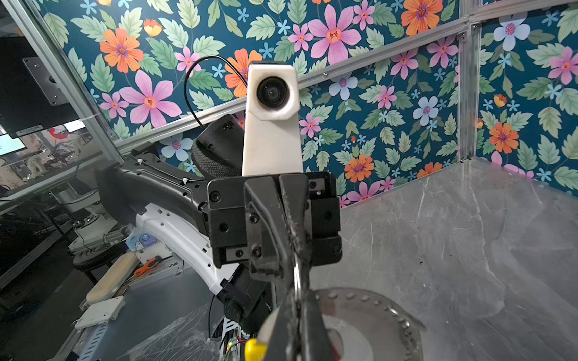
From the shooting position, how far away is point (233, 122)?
0.823 ft

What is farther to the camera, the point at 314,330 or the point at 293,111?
the point at 293,111

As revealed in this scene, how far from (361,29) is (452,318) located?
0.644 metres

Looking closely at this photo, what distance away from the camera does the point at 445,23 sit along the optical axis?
60.6 centimetres

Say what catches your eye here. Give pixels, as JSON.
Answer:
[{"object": "hoop", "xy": [298, 281]}]

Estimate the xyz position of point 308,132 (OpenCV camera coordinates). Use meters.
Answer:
(0.062, -0.139, 0.691)

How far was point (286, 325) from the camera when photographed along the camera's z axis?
73 millimetres

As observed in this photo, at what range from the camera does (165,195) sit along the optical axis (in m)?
0.325

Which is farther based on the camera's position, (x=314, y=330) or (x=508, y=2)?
(x=508, y=2)

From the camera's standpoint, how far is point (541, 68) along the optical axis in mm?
493

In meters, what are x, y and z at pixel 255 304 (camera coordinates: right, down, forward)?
(-0.061, 0.218, 0.441)

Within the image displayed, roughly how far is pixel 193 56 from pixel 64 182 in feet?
1.651

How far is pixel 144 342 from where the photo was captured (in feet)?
1.823

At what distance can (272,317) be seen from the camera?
8.3 centimetres

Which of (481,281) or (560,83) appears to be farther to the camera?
(560,83)

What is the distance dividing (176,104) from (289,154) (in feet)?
1.752

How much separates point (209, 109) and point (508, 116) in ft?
2.673

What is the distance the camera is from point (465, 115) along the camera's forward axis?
2.345ft
